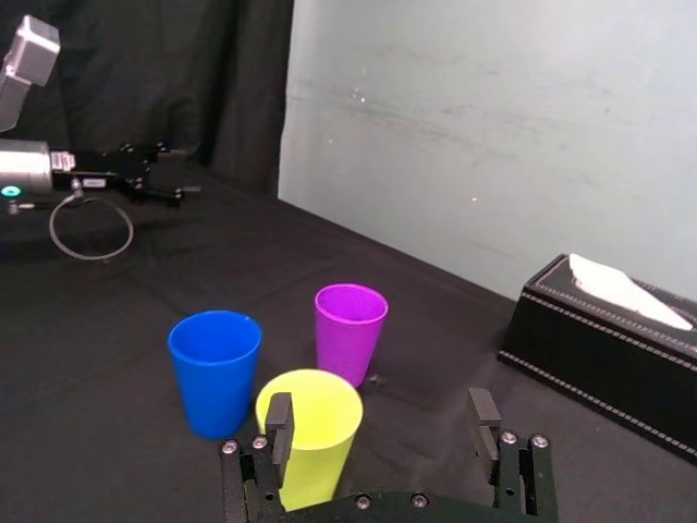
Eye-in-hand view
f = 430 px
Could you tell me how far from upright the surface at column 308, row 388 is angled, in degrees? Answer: 14
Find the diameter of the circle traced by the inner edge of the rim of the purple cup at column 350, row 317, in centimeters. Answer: 6.2
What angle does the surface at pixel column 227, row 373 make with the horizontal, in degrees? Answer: 82
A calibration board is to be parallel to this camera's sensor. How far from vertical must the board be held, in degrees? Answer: 26
